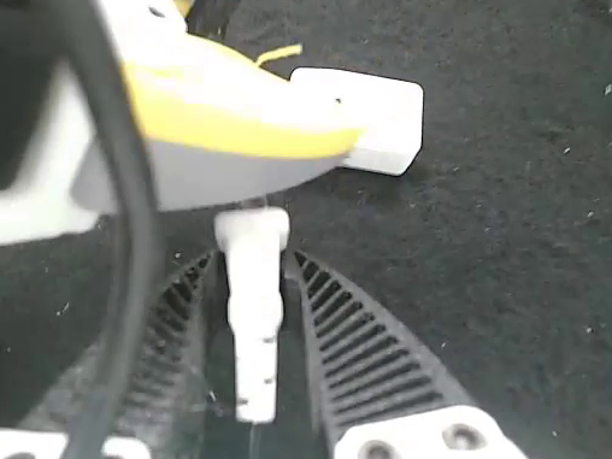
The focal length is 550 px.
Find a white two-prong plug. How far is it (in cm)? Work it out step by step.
Location: (252, 321)
Endpoints: (252, 209), (252, 422)
Span in pixels = 422 - 209 = 213 px
True span ≈ 4.5 cm
Distance from the camera = focal length * true span / span in pixels = 550 * 4.5 / 213 = 11.6 cm
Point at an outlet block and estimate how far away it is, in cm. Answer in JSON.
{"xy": [378, 123], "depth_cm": 19.3}
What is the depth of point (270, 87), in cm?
9.7
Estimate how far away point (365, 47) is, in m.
0.234
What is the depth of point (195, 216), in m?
0.196
